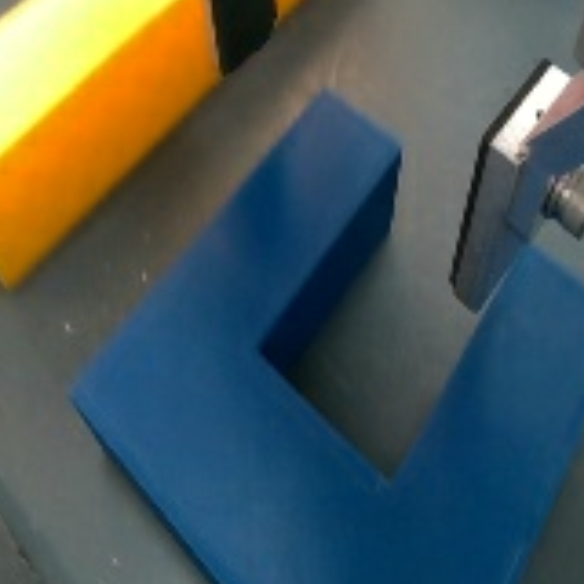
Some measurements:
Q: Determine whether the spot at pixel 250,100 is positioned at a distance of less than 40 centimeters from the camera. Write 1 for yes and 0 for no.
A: 1
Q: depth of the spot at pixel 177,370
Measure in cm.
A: 14.0
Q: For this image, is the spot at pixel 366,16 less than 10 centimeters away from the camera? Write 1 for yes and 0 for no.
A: 0
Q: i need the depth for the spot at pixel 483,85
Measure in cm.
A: 21.6
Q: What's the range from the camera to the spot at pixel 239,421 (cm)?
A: 13.4
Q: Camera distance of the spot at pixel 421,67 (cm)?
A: 22.1
